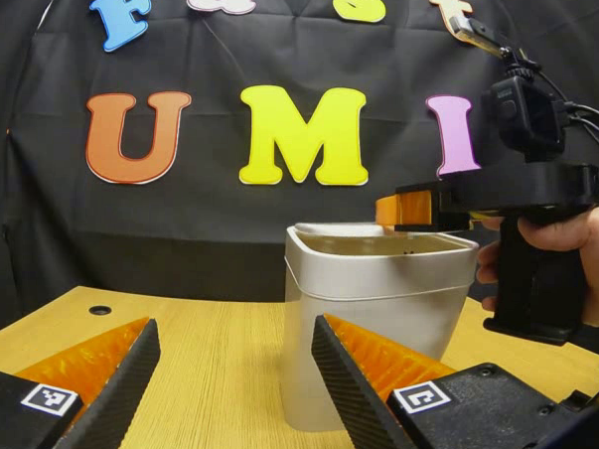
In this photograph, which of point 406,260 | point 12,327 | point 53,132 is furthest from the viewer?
point 53,132

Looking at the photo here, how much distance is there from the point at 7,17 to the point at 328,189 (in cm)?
112.8

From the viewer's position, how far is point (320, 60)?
783 millimetres

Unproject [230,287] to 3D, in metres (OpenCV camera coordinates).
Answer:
(-0.169, 0.186, 0.783)

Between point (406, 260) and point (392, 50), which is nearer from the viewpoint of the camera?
point (406, 260)

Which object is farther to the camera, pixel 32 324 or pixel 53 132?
pixel 53 132

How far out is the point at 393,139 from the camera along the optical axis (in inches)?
33.21

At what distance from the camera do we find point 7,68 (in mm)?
490

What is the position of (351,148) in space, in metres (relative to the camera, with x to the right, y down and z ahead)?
(0.143, -0.225, 0.818)

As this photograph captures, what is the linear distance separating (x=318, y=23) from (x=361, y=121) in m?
0.368

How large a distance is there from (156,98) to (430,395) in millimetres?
873

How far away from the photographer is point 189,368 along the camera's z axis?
45.9 cm

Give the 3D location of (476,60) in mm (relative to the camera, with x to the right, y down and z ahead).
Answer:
(634, -584, 812)

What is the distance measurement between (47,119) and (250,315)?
2.633 ft

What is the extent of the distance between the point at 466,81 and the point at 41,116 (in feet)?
4.234

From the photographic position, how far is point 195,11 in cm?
68.8

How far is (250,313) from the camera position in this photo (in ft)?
2.345

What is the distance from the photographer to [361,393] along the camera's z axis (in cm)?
9.2

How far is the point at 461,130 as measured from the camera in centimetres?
83.8

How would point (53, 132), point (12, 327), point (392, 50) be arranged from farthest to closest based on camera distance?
1. point (392, 50)
2. point (53, 132)
3. point (12, 327)

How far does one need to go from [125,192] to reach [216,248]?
0.285 metres

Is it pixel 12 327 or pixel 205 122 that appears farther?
pixel 205 122

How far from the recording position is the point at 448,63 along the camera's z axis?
831 mm
